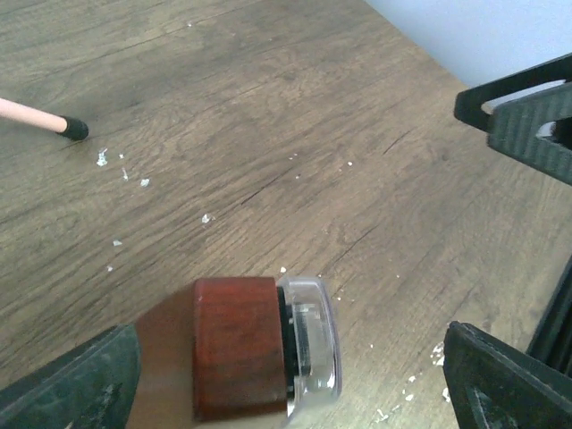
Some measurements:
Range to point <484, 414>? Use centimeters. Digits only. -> 8
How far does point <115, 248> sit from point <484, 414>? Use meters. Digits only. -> 0.29
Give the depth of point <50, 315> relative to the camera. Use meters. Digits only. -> 0.26
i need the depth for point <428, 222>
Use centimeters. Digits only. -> 39
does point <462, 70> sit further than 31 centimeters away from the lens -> Yep.
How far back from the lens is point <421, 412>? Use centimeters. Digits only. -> 30
